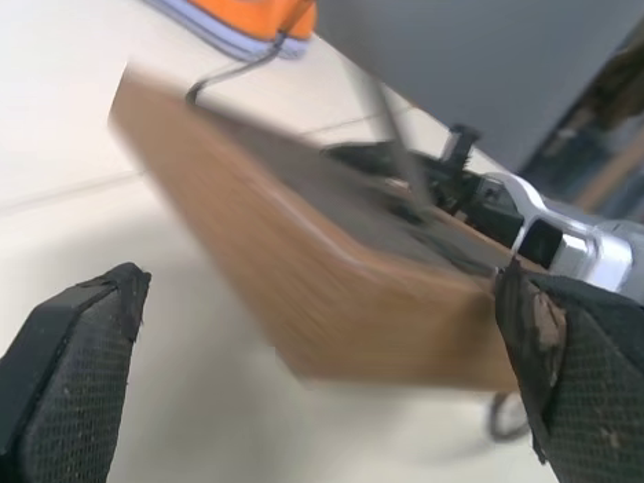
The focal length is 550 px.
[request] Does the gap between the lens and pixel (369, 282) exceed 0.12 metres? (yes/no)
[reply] No
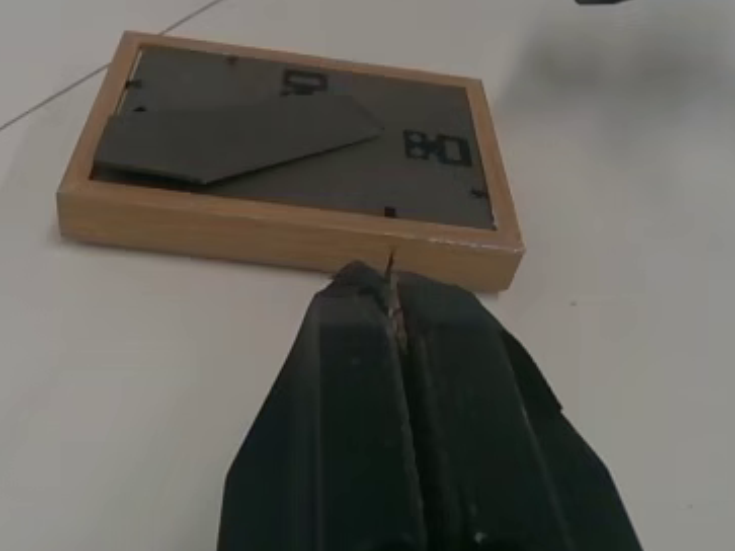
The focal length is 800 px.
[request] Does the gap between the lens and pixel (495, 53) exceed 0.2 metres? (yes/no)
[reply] Yes
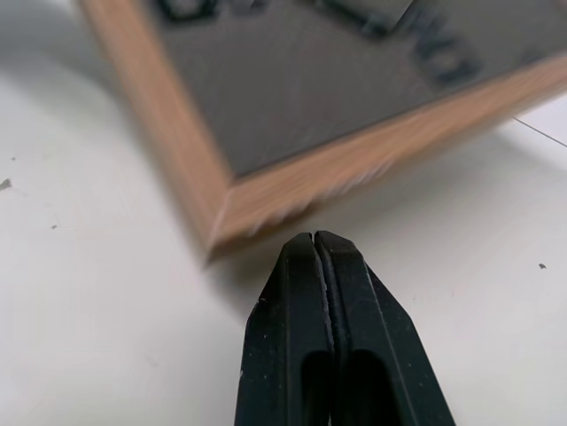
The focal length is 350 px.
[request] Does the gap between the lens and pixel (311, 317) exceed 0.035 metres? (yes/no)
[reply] Yes
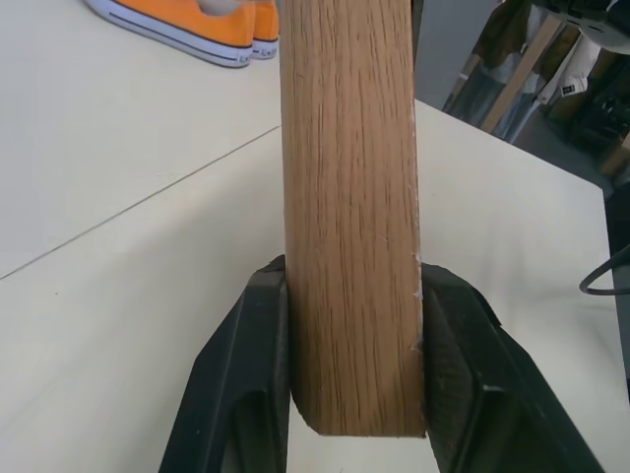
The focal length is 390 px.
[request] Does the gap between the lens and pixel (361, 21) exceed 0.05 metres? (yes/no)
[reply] Yes
